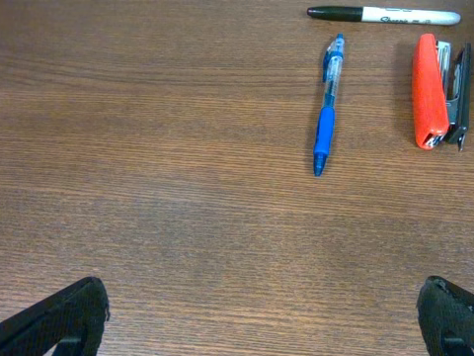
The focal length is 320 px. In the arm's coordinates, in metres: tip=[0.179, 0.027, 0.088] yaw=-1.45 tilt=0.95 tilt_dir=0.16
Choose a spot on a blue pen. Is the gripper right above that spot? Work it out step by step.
Blue pen: at (332, 60)
Spot straight below the gripper: (274, 321)
Gap right in the image ≈ 0.050 m
Gap up in the image ≈ 0.199 m
Image right, in the arm's axes = (cos(yaw), sin(yaw)) = (cos(-1.45), sin(-1.45)) = (0.121, -0.993)
Image up, in the arm's axes = (-sin(yaw), cos(yaw)) = (0.993, 0.121)
Move = gap right * image right + gap up * image up = 0.050 * (0.121, -0.993) + 0.199 * (0.993, 0.121) = (0.204, -0.026) m
New position = tip + move = (0.179, 0.027) + (0.204, -0.026) = (0.383, 0.001) m
Length of the move = sqrt(0.204^2 + (-0.026)^2) = 0.206 m
Lined up (within 0.02 m)? 0.206 >= 0.02, so no
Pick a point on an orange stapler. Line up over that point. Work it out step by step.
Orange stapler: at (439, 100)
Spot straight below the gripper: (274, 321)
Gap right in the image ≈ 0.119 m
Gap up in the image ≈ 0.142 m
Image right, in the arm's axes = (cos(yaw), sin(yaw)) = (cos(-1.45), sin(-1.45)) = (0.121, -0.993)
Image up, in the arm's axes = (-sin(yaw), cos(yaw)) = (0.993, 0.121)
Move = gap right * image right + gap up * image up = 0.119 * (0.121, -0.993) + 0.142 * (0.993, 0.121) = (0.155, -0.101) m
New position = tip + move = (0.179, 0.027) + (0.155, -0.101) = (0.334, -0.074) m
Length of the move = sqrt(0.155^2 + (-0.101)^2) = 0.185 m
Already lined up (within 0.02 m)? 0.185 >= 0.02, so no
